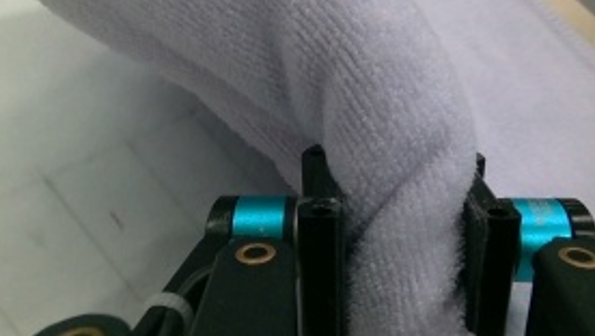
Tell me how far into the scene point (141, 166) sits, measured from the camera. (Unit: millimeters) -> 118 millimeters
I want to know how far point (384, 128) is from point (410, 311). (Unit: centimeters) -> 3.2 centimeters
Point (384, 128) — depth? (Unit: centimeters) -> 8.0 centimeters
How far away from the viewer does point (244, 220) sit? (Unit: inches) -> 3.2 inches
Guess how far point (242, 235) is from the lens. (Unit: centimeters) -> 8.1 centimeters
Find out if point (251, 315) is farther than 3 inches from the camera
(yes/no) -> no
